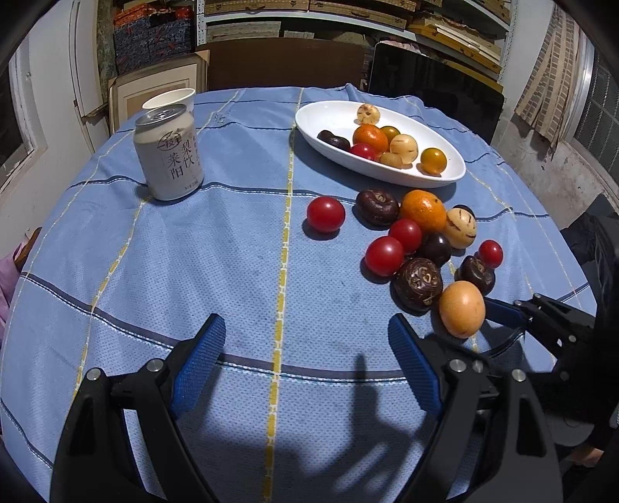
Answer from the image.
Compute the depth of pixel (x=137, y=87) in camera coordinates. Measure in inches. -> 31.8
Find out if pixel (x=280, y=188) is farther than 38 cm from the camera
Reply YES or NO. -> NO
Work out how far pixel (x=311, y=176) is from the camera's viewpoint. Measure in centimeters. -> 25.2
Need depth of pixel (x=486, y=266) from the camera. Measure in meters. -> 0.175
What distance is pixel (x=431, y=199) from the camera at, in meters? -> 0.189
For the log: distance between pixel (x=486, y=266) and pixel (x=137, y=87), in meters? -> 1.573
